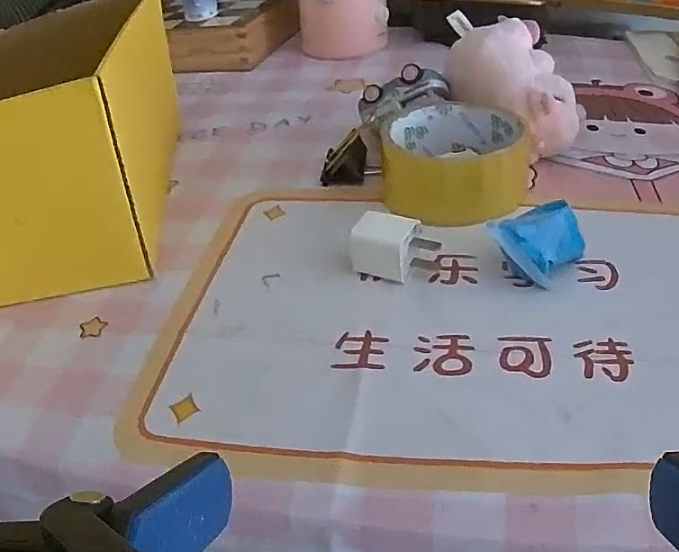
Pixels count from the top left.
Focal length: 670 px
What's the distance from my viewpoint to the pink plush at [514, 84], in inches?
16
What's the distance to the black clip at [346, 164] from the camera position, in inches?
16
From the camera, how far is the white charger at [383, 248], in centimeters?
33
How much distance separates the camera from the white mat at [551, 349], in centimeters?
29
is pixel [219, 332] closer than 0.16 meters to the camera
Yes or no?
No
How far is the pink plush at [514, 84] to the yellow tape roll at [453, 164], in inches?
4
